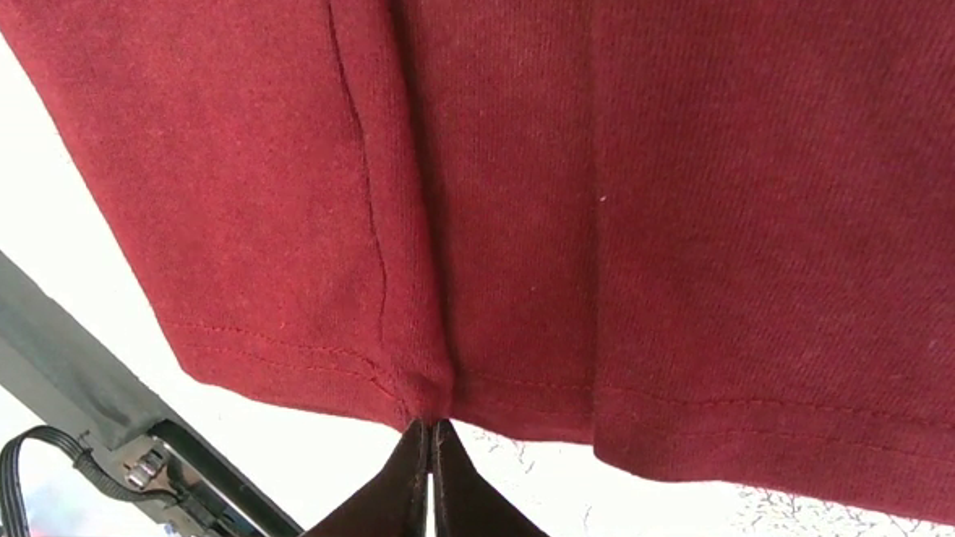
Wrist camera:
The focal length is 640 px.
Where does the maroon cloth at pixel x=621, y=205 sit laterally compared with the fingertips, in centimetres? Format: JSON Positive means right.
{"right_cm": 3.0}
